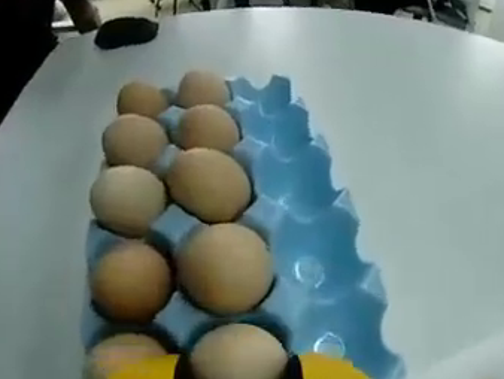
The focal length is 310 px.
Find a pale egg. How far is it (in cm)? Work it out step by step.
Position in the image: (126, 199)
Edge pixels: (105, 225), (149, 170)
Size in pixels = sqrt((149 - 105)^2 + (225 - 170)^2) = 70 px
Real size ≈ 3.8 cm
Distance = focal length * real size / size in pixels = 310 * 3.8 / 70 = 16.8 cm
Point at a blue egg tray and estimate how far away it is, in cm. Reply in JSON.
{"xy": [325, 305], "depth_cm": 14.3}
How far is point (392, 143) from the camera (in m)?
0.244
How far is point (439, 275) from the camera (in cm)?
17.3
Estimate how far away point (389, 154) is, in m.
0.237
